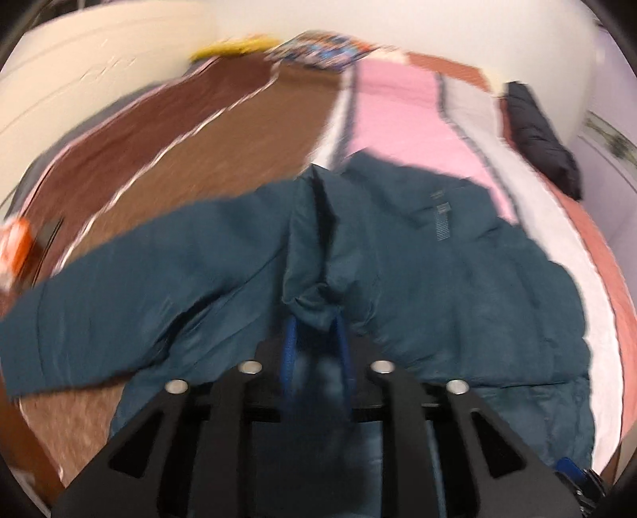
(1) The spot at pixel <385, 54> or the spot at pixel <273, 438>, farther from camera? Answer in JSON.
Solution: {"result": "spot at pixel <385, 54>"}
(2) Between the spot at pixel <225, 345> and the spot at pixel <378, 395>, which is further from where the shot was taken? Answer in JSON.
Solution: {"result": "spot at pixel <225, 345>"}
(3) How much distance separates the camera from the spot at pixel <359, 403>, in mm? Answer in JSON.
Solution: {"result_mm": 63}
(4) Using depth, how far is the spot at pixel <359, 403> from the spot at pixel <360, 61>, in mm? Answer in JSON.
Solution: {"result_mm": 1171}
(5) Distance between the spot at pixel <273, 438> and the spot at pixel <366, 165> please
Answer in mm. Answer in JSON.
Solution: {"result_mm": 317}
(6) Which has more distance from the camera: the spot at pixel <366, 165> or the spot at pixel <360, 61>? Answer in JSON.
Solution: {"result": "spot at pixel <360, 61>"}
